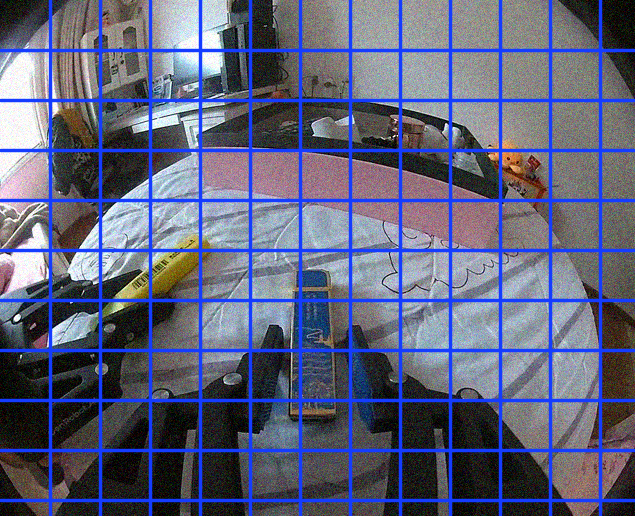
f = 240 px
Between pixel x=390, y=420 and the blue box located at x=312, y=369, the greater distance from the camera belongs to the blue box located at x=312, y=369.
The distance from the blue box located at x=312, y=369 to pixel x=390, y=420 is 0.04 m.
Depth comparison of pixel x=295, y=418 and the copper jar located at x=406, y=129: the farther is the copper jar located at x=406, y=129.
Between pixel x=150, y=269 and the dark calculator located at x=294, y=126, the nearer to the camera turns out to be pixel x=150, y=269.
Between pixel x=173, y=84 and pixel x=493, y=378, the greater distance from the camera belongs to pixel x=173, y=84.
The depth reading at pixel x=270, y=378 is 0.09 m.
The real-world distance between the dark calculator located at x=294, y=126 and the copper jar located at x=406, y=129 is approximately 0.13 m.
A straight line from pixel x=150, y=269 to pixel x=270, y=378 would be 0.11 m long.
